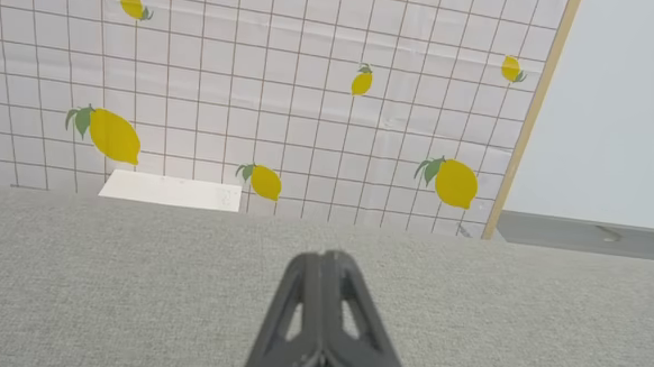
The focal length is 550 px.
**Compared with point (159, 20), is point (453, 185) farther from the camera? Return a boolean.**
True

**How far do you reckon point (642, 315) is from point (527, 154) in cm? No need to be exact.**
80 cm or so.

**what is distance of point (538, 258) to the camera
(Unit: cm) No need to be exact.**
It's roughly 46 cm from the lens.

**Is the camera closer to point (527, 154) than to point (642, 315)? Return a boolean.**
False

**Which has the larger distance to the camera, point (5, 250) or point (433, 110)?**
It would be point (433, 110).

